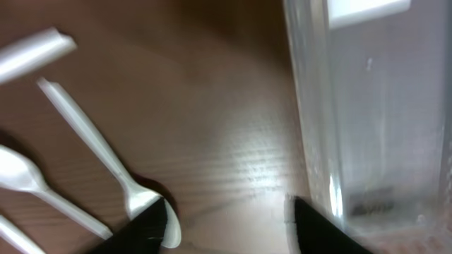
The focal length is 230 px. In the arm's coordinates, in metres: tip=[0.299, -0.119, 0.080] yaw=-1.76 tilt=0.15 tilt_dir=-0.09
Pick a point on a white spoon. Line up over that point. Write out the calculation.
White spoon: pixel (16, 240)
Where the gripper would land: (228, 135)
Error right in the picture ≈ -0.211 m
Error up in the picture ≈ -0.118 m
Picture right, in the arm's axes = (cos(yaw), sin(yaw)) = (cos(-1.76), sin(-1.76)) = (-0.188, -0.982)
Picture up, in the arm's axes = (-sin(yaw), cos(yaw)) = (0.982, -0.188)
Move = error right × picture right + error up × picture up = -0.211 × (-0.188, -0.982) + (-0.118) × (0.982, -0.188) = (-0.076, 0.229) m
Target = tip + move = (0.299, -0.119) + (-0.076, 0.229) = (0.223, 0.110) m
Distance to move = √((-0.076)² + 0.229²) = 0.241 m
Lined up already (within 0.02 m)? 0.241 ≥ 0.02, so no
